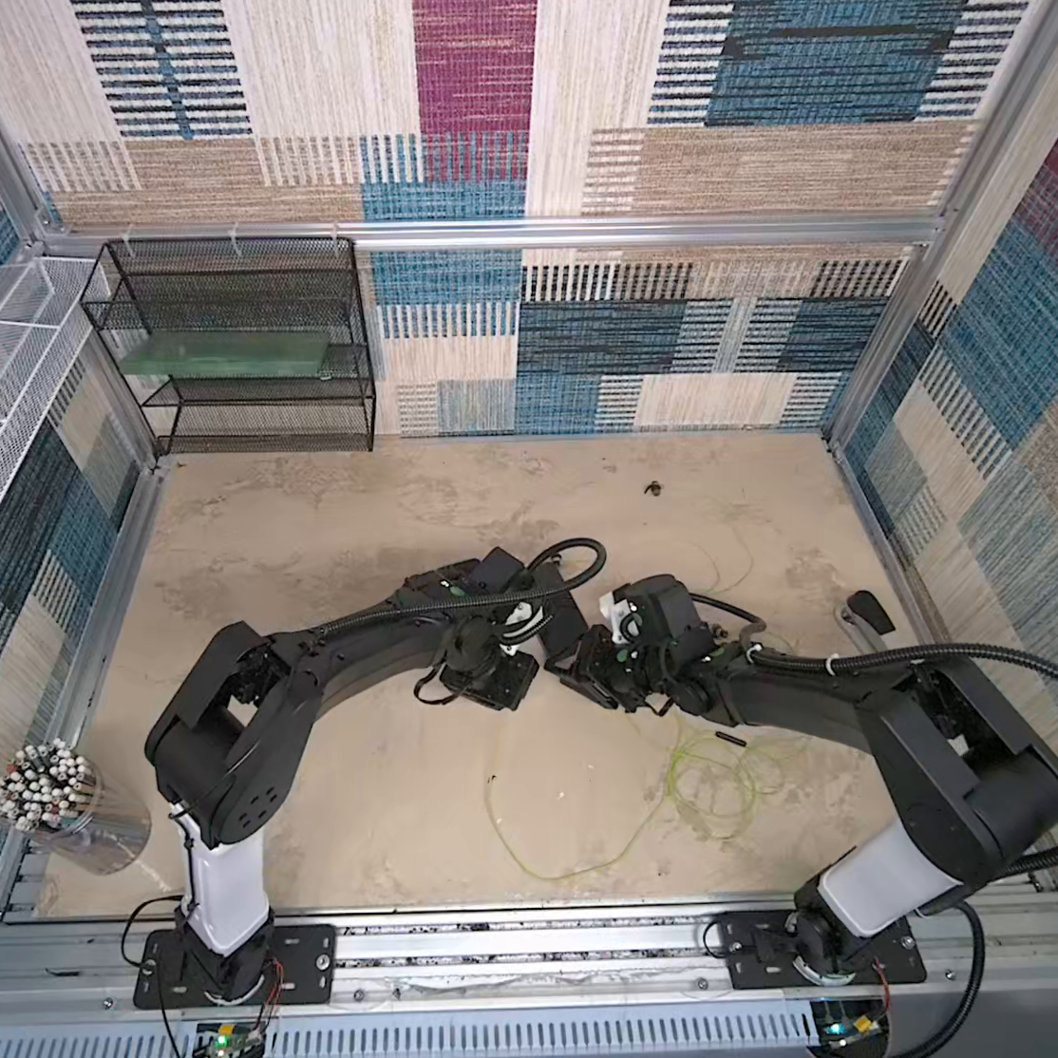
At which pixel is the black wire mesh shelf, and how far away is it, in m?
(240, 345), 1.083 m
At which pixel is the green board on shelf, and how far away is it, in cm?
(143, 353), 103.1 cm
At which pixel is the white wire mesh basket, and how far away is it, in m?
(0, 420), 0.727 m
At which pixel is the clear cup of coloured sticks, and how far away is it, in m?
(48, 791), 0.683 m
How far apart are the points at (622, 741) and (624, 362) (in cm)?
59.5
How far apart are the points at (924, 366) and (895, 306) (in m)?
0.10
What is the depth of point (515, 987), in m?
0.74
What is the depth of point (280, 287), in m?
1.04
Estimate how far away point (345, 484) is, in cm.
118.0
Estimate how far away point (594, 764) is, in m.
0.88
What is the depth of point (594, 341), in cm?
112.9
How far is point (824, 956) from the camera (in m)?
0.66
